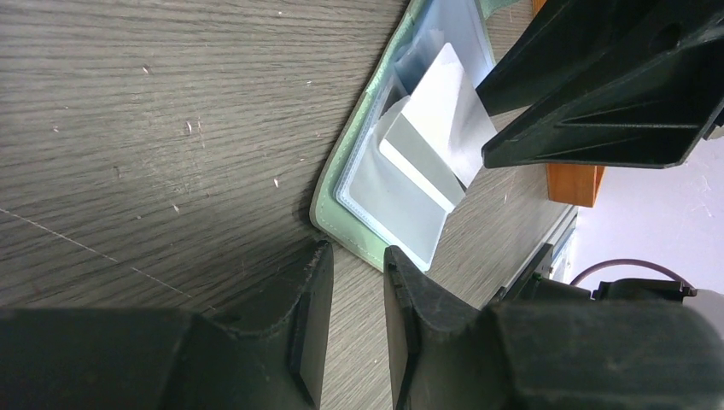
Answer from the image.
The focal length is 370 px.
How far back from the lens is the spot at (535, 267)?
43.1 cm
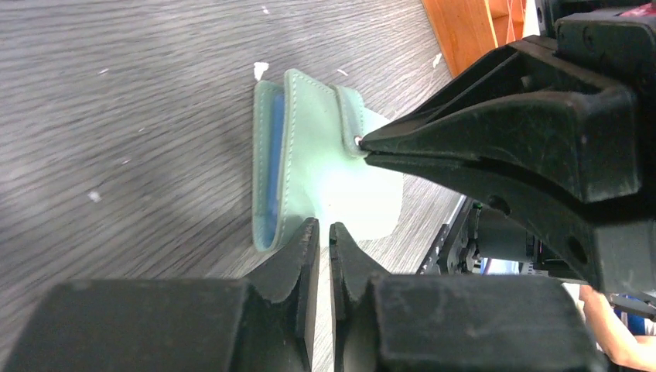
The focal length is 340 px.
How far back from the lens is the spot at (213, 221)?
12.8 cm
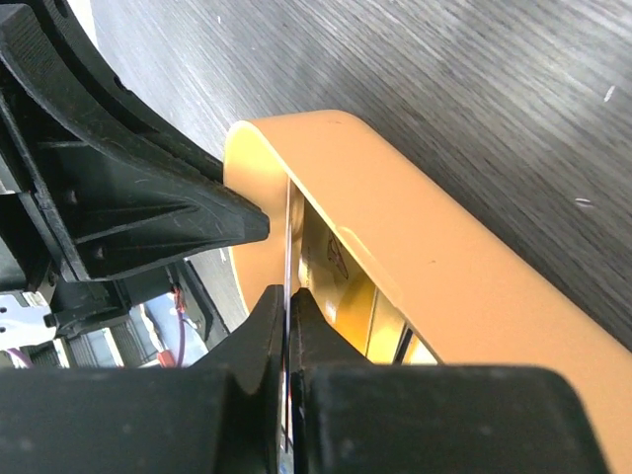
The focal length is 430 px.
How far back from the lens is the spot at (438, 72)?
12.6 cm
